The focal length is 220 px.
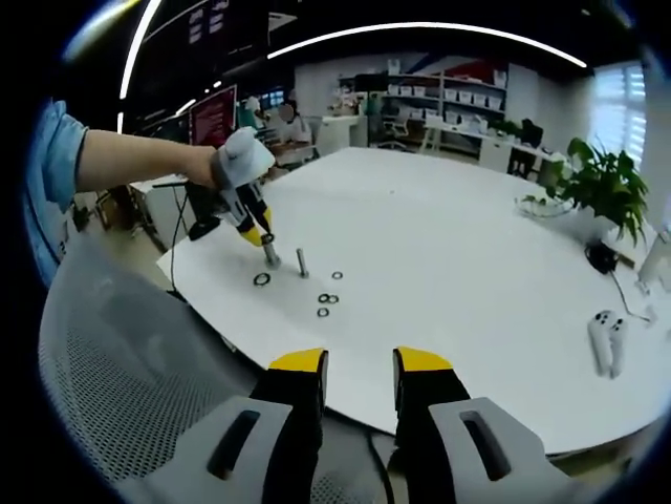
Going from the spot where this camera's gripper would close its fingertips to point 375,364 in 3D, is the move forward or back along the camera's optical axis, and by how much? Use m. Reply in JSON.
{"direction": "forward", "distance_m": 0.136}

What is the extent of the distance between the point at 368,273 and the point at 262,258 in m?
0.228

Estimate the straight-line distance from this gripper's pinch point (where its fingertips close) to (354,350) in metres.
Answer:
0.175

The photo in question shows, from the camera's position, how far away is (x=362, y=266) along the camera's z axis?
1.376 ft

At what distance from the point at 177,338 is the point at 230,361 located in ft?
0.337

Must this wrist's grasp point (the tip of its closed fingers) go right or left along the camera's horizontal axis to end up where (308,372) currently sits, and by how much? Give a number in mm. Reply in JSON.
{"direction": "left", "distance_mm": 30}

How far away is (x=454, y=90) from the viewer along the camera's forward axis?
367.1 centimetres

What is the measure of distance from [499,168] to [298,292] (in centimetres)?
301.5

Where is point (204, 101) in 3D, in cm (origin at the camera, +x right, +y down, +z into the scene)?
(-63.1, -64.5, 62.8)

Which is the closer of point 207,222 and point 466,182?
point 207,222

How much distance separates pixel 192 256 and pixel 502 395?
69.8 centimetres

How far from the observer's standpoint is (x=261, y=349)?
0.283m

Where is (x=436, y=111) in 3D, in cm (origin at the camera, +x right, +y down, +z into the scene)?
(200.6, -329.6, 420.9)

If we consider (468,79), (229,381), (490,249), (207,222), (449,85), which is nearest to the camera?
(229,381)

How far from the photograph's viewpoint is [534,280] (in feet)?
1.146

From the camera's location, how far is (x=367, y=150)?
46.61 inches

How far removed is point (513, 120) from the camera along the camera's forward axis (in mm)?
3198

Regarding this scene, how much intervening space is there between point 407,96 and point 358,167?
5.049 meters

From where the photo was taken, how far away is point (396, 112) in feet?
15.397

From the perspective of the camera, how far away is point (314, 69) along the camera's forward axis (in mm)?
4434

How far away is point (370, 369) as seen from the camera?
0.850 ft

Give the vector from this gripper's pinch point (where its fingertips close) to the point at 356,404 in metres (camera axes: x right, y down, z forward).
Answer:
(-0.005, 0.128, 0.092)

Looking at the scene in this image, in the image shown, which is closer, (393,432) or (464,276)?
(393,432)

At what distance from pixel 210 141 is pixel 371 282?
85.8 cm

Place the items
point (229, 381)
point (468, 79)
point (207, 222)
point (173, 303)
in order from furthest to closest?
point (468, 79), point (207, 222), point (173, 303), point (229, 381)

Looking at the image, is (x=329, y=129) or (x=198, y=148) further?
(x=329, y=129)

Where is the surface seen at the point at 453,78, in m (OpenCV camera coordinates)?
(2.319, -3.948, 3.497)
